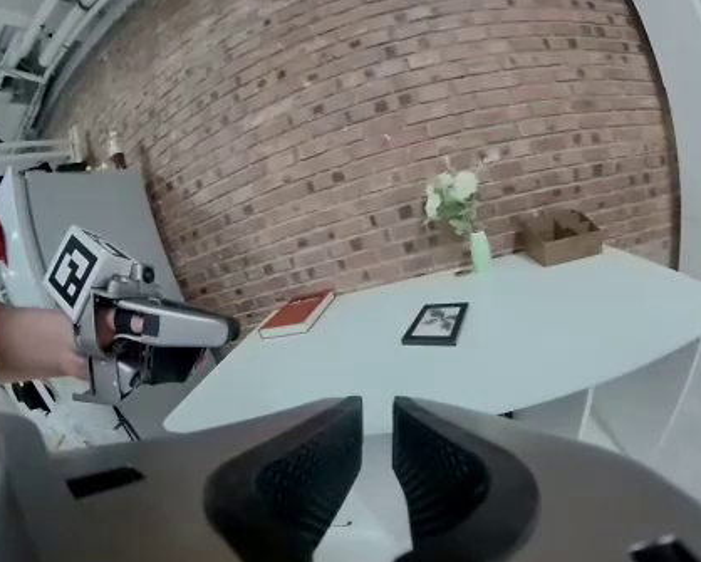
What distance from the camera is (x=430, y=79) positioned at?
64.7cm

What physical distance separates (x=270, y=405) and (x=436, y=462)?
46.7 centimetres

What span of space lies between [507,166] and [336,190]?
0.572 metres

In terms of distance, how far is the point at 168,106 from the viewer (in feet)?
2.767

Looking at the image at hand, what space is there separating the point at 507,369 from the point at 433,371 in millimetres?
122

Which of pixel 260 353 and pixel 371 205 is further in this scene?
pixel 371 205

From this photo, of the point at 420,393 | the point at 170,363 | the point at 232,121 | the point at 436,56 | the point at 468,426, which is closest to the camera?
the point at 468,426

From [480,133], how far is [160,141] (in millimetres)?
1266

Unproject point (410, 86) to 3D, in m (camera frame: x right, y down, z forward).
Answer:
(0.173, -0.616, 0.669)

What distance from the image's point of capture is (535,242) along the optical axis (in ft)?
2.034

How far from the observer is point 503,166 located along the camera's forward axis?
0.686 m

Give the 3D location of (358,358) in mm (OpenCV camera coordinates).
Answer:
(14, 162, 522)

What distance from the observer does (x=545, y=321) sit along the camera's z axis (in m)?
0.394

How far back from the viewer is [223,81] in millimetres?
773

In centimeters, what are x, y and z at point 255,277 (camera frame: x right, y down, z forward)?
(-37.9, -1.3, 100.1)

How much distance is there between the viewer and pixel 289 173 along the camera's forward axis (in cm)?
84.2

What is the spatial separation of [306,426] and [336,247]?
32.92 inches

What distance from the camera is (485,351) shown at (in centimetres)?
39.6

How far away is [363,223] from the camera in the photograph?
84.7 cm

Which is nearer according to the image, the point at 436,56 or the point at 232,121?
the point at 436,56

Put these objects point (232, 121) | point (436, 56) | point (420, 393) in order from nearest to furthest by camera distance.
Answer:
point (420, 393) → point (436, 56) → point (232, 121)

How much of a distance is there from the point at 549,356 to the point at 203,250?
3.900 feet

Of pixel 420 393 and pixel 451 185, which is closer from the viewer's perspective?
pixel 420 393
